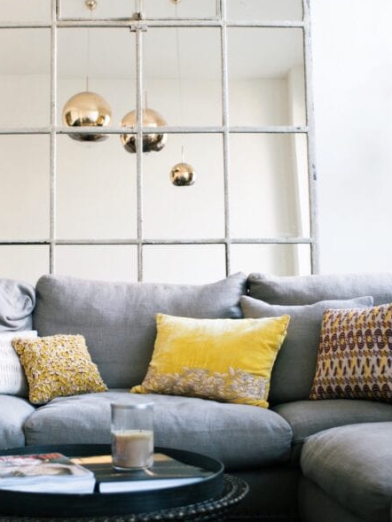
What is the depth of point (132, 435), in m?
1.964
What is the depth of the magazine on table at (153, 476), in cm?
191.5
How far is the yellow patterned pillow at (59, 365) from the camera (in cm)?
317.0
